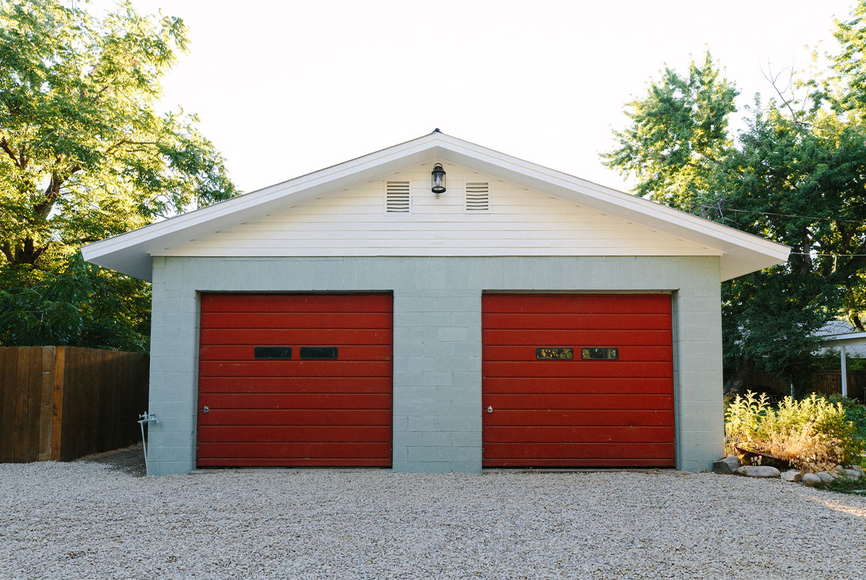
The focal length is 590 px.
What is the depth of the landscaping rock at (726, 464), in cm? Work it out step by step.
Edge pixels: (712, 465), (740, 465)
Real size ≈ 33.9 cm
Size in the image = 740 - 712 = 28 px
Distance = focal length * real size / size in the image = 590 * 33.9 / 28 = 714.3 cm
